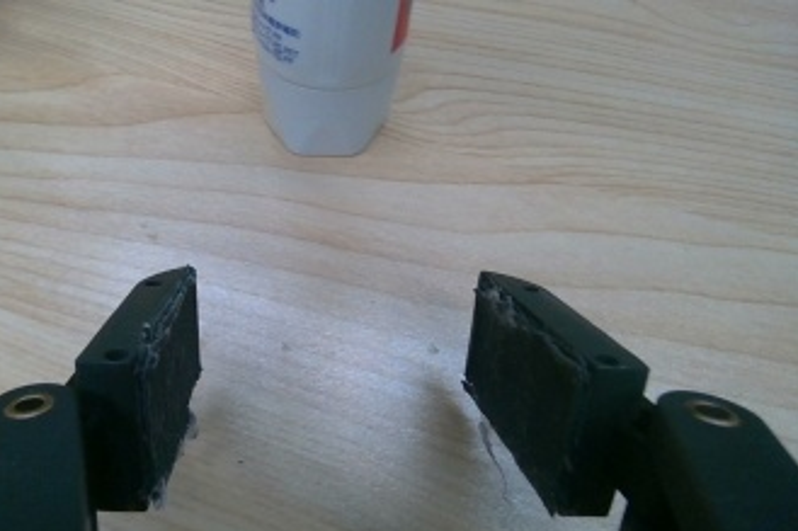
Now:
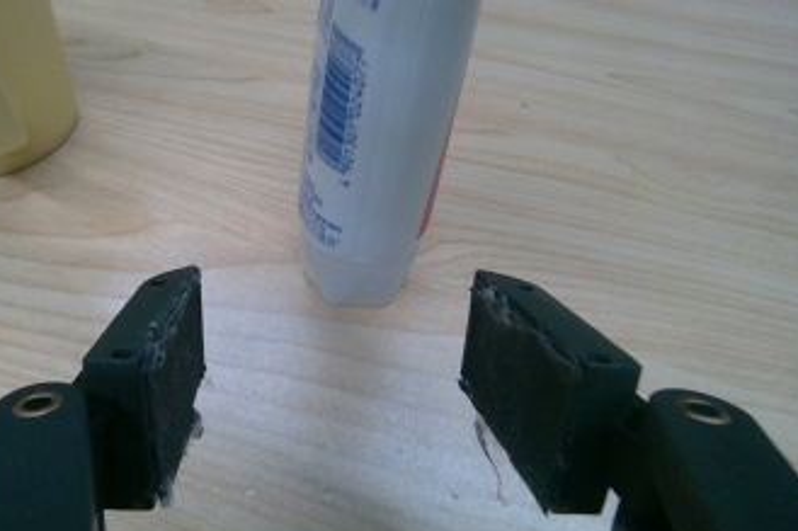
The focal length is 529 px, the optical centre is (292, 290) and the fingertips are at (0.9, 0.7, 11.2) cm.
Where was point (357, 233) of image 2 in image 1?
[318, 40]
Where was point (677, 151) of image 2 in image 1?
out of view
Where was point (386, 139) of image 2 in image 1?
out of view
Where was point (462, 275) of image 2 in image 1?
[447, 122]
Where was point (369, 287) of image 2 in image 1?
[338, 127]
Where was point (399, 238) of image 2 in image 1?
[368, 49]
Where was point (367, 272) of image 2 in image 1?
[334, 101]
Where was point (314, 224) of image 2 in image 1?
[267, 33]
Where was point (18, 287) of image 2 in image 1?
out of view
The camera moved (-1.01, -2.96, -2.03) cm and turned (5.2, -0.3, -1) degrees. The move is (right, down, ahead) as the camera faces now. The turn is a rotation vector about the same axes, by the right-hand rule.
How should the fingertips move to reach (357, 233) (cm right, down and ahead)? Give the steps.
Match in image 1: (318, 40)
Lens distortion: small
Without the rotation = (318, 40) rotated by (-5.2, 0.3, 1) degrees = (324, 97)
Shift in y = 97 - 233 = -136 px
Pixels from centre = 97 - 290 = -193 px
Depth = (focal length × move down - pixels from centre × move ahead) / shift = (529 × (-2.96) - (-193) × (-2.03)) / (-136) = (-1565.84 - 391.79) / (-136) = -1957.63 / (-136) = 14.4 cm
Right of the camera = (x - centre x) × depth / focal length = (357 - 292) × 14.4 / 529 = 1.8 cm
Down from the camera = (y - centre y) × depth / focal length = (233 - 290) × 14.4 / 529 = -1.6 cm
From the fingertips = (right, down, depth) - fingertips = (1.8, -1.6, 14.4) - (0.9, 0.7, 11.2) = (0.9, -2.3, 3.2) cm
Between the fingers? no
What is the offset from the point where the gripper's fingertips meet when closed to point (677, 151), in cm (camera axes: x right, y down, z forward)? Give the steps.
Match in image 1: out of view, so can't triangulate
Estimated depth ≈ 21.8 cm
Right of the camera ≈ 16.1 cm
Down from the camera ≈ -5.8 cm
From the fingertips = (right, down, depth) - fingertips = (16.1, -5.8, 21.8) - (0.9, 0.7, 11.2) = (15.2, -6.5, 10.6) cm
Between the fingers? no
